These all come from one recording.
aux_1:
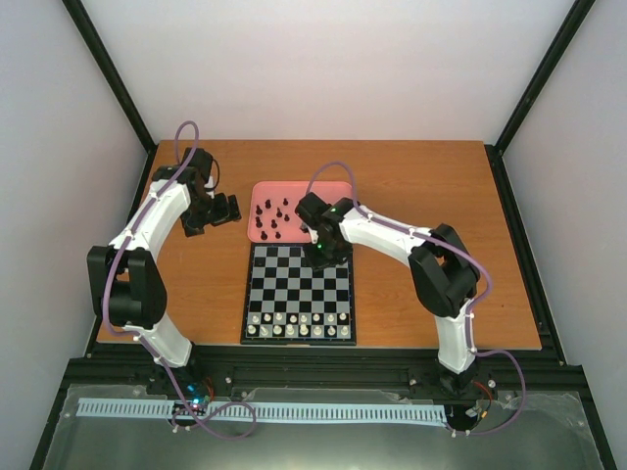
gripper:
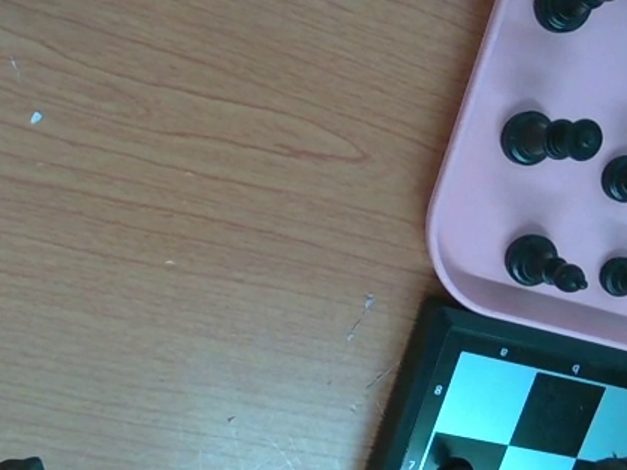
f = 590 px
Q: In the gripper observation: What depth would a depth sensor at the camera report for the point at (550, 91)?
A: The depth is 213 mm.
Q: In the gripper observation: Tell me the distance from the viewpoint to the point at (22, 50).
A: That's 185 mm.
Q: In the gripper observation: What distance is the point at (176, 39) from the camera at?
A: Depth: 192 mm.
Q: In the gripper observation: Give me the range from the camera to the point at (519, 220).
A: Maybe 219 mm.
